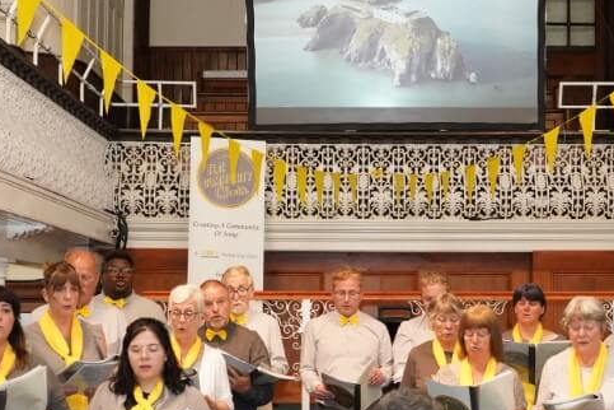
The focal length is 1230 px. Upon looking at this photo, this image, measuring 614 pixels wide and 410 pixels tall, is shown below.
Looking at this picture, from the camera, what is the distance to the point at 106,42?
43.7 feet

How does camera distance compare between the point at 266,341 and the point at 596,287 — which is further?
the point at 596,287

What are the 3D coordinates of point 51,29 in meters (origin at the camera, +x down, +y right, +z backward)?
(-1.51, -2.22, -10.90)

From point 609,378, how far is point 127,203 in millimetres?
6805

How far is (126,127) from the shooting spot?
37.6 feet

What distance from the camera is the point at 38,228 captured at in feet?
28.6

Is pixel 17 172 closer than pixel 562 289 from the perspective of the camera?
Yes

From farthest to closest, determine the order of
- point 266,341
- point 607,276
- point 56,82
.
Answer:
point 607,276, point 56,82, point 266,341

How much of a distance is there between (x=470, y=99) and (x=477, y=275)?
1633 mm

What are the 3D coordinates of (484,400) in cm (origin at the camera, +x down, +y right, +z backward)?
(81, 74, -501)

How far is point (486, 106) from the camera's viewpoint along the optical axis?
11.3 m

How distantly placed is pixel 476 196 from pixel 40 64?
13.2 ft

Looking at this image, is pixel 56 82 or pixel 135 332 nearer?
pixel 135 332

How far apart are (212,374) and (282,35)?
6.89 metres

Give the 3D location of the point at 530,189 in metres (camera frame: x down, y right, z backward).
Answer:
(-0.14, 2.04, -11.13)

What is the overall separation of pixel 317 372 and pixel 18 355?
224 centimetres

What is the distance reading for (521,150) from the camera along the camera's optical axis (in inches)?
401

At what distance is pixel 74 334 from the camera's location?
554 cm

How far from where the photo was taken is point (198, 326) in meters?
5.46

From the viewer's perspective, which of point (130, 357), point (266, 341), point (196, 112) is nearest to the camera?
point (130, 357)

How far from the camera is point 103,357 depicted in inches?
227

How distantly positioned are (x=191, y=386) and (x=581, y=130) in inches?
241

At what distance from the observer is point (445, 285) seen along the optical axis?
6639 mm
